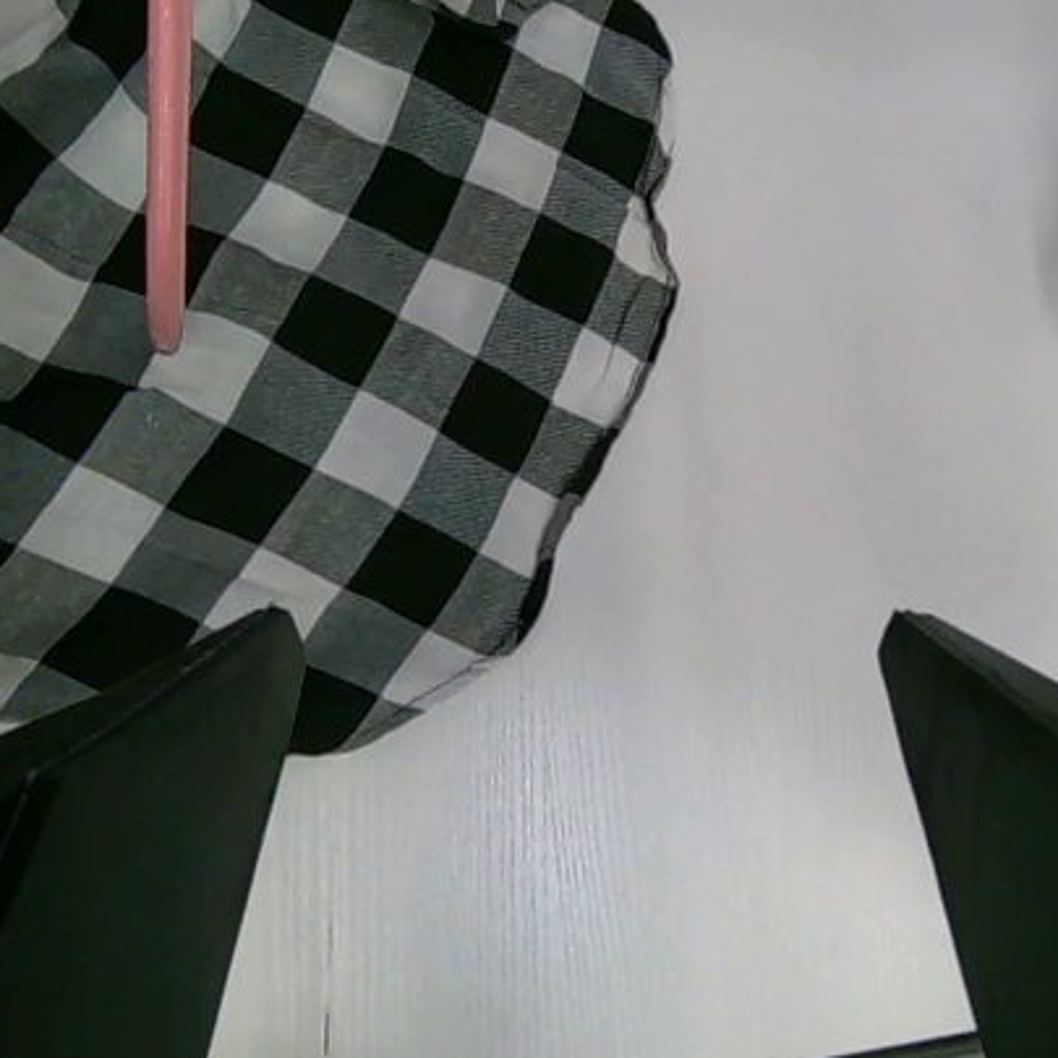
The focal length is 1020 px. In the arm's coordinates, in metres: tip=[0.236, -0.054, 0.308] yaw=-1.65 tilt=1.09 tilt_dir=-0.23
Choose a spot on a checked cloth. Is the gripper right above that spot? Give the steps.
Checked cloth: at (19, 502)
Going straight down, the gripper lands at: (399, 683)
Gap right in the picture ≈ -0.147 m
Gap up in the picture ≈ 0.064 m
Picture right, in the arm's axes = (cos(yaw), sin(yaw)) = (cos(-1.65), sin(-1.65)) = (-0.079, -0.997)
Picture up, in the arm's axes = (-sin(yaw), cos(yaw)) = (0.997, -0.079)
Move = gap right · picture right + gap up · picture up = -0.147 · (-0.079, -0.997) + 0.064 · (0.997, -0.079) = (0.075, 0.142) m
New position = tip + move = (0.236, -0.054) + (0.075, 0.142) = (0.311, 0.088) m
Length of the move = √(0.075² + 0.142²) = 0.161 m
Lined up (within 0.02 m)? 0.161 ≥ 0.02, so no
